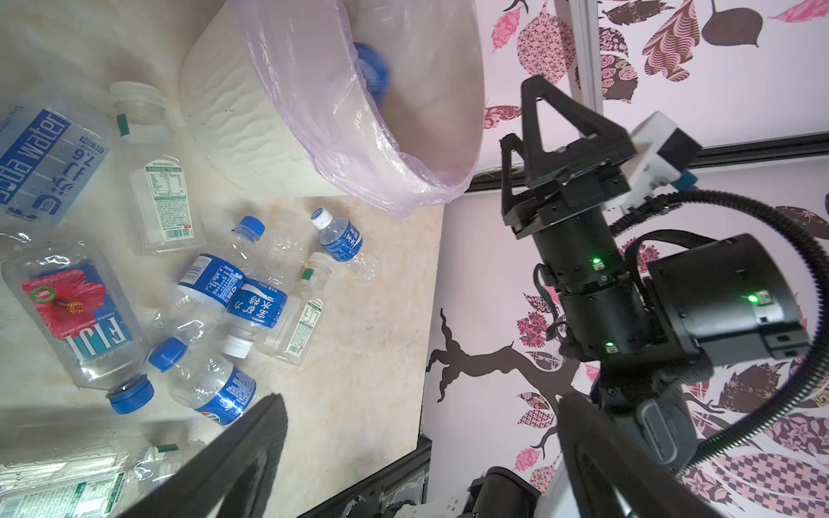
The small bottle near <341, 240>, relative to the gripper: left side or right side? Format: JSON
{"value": "left"}
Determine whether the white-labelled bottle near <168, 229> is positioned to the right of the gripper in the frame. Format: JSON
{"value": false}
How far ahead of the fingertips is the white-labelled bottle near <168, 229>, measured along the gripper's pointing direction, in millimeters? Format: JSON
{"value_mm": 215}
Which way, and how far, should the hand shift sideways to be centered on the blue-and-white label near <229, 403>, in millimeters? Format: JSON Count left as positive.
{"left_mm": 225}
